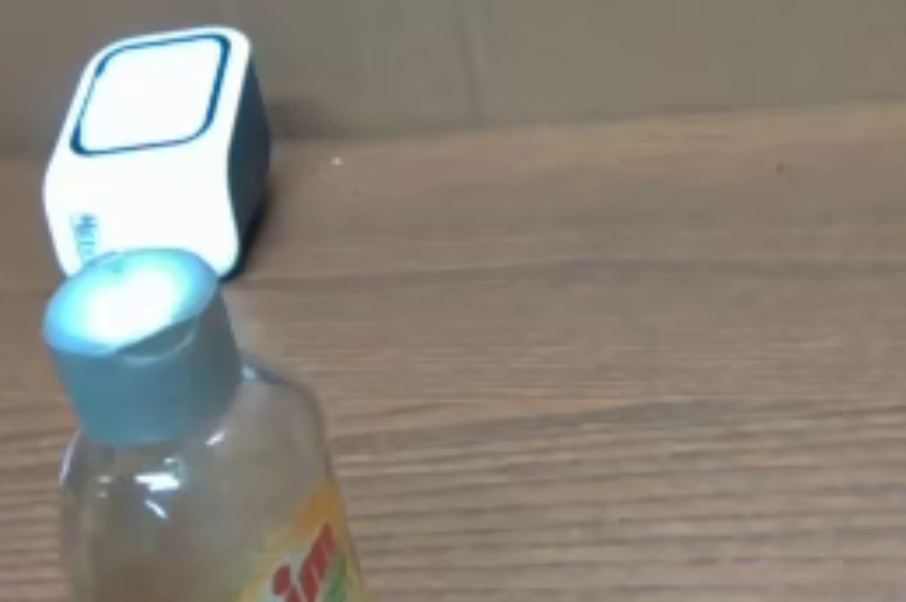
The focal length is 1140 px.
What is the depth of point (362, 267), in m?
0.534
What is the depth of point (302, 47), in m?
0.664
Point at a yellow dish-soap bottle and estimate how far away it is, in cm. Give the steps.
Position in the image: (208, 540)
Opposite edges: (70, 588), (342, 507)
Span in the image = √((342 − 70)² + (588 − 507)²) = 284 px
Real span ≈ 5.3 cm
Distance = focal length × real span / span in the image = 1140 × 5.3 / 284 = 21.3 cm
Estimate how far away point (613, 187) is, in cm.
56.5
